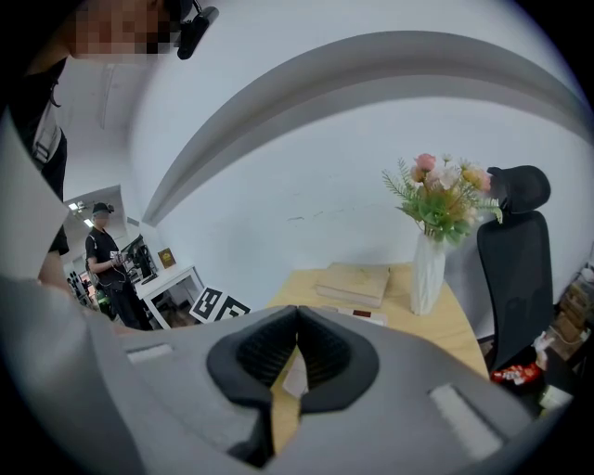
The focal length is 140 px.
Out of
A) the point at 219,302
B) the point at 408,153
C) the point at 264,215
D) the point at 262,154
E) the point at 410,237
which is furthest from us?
the point at 264,215

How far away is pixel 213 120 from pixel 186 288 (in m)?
2.283

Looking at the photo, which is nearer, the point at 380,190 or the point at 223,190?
the point at 380,190

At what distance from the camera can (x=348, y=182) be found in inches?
18.39

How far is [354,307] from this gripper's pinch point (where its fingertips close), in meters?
0.355

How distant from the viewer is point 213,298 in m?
0.203

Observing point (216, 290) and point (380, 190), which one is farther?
point (380, 190)

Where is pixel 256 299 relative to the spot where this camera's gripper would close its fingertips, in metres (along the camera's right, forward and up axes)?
(-0.289, 0.824, -0.393)

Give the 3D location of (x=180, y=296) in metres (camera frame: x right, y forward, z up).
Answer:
(-2.007, 1.871, -1.021)

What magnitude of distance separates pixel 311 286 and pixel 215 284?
1030mm

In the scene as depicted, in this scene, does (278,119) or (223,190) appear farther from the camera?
(223,190)

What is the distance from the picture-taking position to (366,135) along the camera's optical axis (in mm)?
388

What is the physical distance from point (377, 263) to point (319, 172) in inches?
16.81

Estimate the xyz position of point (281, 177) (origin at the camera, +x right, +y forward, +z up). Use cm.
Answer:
(-6.9, 55.9, 24.8)

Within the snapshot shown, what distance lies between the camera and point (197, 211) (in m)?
0.892

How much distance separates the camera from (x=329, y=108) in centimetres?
39.4

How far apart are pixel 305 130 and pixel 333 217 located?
0.354m

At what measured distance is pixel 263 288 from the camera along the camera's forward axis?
2.795ft

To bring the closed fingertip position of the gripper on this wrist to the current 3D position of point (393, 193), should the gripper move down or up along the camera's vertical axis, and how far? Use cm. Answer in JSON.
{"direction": "up", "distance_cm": 20.2}

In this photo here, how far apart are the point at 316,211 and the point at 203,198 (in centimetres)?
76.2

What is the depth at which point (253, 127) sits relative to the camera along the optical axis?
52.2 cm

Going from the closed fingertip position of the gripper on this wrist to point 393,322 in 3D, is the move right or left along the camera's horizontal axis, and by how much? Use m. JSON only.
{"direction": "right", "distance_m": 0.249}

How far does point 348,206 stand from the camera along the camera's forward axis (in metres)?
0.496

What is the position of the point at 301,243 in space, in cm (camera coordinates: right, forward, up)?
(1.4, 62.9, -3.1)

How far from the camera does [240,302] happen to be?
8.67 inches

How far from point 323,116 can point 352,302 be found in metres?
0.646

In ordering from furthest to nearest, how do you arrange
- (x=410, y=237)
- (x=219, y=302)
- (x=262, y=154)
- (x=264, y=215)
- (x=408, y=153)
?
(x=264, y=215) > (x=262, y=154) > (x=410, y=237) > (x=408, y=153) > (x=219, y=302)
